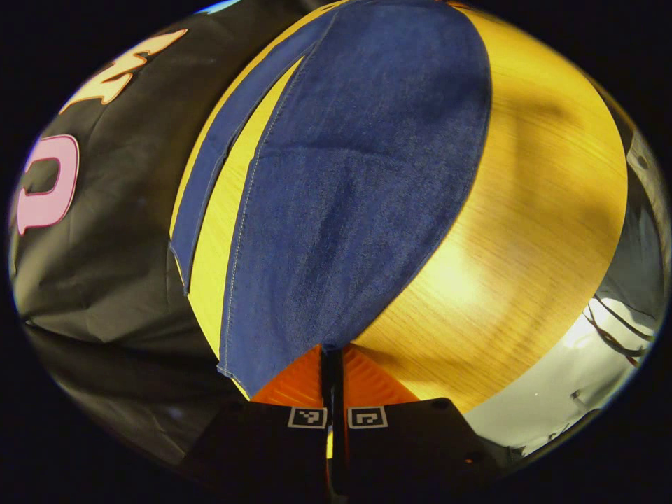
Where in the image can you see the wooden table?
(542, 211)

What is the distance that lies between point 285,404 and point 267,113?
332mm

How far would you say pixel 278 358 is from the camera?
18.7 cm

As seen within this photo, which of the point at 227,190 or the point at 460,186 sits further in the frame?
the point at 227,190

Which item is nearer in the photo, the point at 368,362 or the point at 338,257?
the point at 368,362

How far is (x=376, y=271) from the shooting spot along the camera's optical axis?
0.131m

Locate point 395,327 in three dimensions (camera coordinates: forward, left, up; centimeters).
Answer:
(12.5, -3.6, -5.2)

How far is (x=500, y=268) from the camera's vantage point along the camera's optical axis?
0.090m

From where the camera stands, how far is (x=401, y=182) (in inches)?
4.79

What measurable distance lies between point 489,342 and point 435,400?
5.2 cm

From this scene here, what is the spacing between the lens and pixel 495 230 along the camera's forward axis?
92mm

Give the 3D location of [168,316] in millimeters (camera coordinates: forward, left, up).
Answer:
(657, 652, -281)

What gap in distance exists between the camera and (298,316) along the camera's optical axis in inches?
6.67

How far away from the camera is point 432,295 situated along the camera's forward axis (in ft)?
0.369

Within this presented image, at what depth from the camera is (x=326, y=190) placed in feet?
0.511

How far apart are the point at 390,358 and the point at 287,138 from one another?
0.743ft

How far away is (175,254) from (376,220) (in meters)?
0.542

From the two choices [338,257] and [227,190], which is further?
[227,190]
